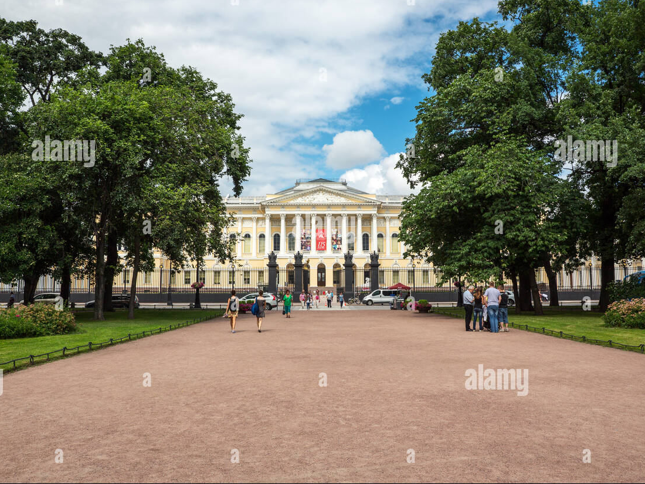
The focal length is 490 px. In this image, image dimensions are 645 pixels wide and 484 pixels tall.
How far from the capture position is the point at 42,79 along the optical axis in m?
26.9

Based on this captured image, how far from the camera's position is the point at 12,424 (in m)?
5.41

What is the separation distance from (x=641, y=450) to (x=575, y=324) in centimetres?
1452

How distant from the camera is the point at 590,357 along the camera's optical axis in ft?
33.0

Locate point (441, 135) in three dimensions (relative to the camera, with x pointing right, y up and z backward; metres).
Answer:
(5.99, 5.34, -24.52)

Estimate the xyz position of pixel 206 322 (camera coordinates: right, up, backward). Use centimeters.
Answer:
(-525, -363, -2184)

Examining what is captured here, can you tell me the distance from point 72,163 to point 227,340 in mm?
10551

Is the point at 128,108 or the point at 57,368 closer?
the point at 57,368

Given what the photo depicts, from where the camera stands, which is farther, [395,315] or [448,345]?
[395,315]

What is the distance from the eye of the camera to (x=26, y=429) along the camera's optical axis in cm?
519

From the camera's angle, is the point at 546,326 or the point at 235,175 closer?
the point at 546,326

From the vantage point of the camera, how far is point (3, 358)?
9759mm

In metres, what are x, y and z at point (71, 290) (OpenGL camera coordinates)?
(-24.02, -4.68, -46.51)

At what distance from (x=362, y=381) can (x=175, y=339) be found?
27.6ft

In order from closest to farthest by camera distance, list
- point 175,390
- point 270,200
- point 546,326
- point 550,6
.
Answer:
point 175,390, point 546,326, point 550,6, point 270,200

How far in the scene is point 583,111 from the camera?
19862 millimetres

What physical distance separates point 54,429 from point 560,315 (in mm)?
22130

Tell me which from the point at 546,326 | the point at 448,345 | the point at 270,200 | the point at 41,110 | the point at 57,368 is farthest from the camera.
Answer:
the point at 270,200

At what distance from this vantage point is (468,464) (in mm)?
4013

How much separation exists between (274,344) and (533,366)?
6.66 meters

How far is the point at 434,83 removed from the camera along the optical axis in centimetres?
2658

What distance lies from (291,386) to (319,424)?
2.13 m

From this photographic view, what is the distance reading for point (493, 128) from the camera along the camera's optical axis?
72.5 ft
